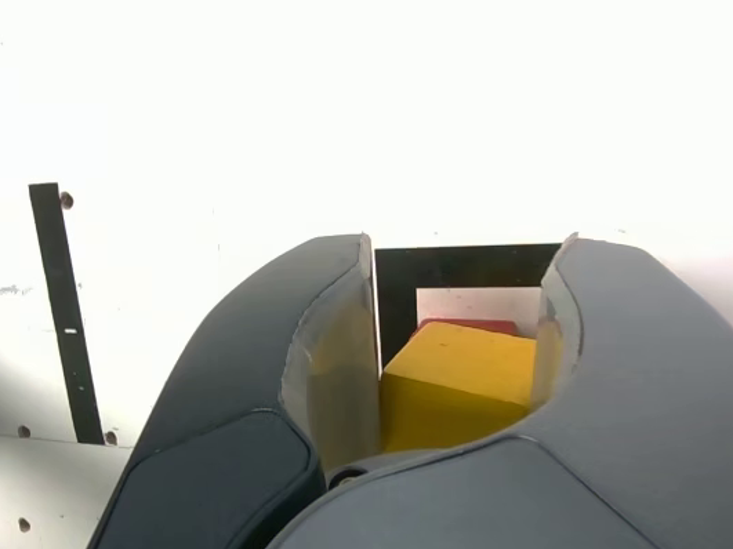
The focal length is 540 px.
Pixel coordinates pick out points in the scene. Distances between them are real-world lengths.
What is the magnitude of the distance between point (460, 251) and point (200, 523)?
0.185 meters

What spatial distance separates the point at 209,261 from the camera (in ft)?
0.878

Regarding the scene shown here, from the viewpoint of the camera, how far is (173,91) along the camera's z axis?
0.257 metres

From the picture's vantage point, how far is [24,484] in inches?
13.08

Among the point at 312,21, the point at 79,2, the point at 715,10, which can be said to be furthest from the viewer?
the point at 79,2

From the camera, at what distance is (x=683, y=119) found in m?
0.202

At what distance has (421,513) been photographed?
5.6cm

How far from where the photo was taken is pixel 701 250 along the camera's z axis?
20.8 centimetres

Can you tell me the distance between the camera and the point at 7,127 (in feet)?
0.943

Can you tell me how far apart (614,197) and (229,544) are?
7.88 inches

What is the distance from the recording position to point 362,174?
0.239 metres

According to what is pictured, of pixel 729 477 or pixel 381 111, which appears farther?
pixel 381 111

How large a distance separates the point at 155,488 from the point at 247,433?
1.3 cm

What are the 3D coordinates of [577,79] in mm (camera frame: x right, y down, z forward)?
(82, -76, 210)

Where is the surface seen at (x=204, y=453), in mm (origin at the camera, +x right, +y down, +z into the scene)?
(-21, 24, 71)

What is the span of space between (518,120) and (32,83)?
24.4cm

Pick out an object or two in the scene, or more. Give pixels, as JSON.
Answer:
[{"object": "yellow cube", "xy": [454, 384]}, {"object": "red cube", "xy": [472, 324]}]

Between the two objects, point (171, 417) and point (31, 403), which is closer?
point (171, 417)
